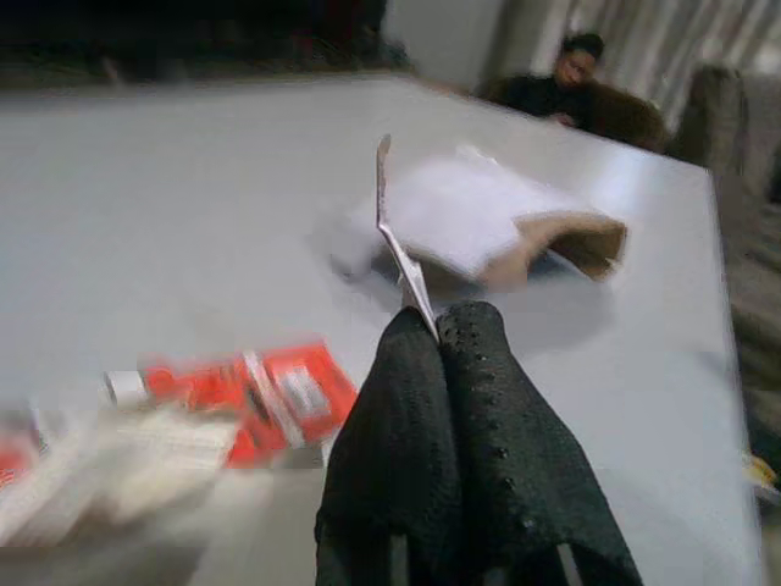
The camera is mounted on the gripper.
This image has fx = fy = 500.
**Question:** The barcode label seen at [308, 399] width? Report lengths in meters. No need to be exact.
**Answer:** 0.02 meters

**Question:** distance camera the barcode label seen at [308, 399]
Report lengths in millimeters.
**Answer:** 249 millimeters

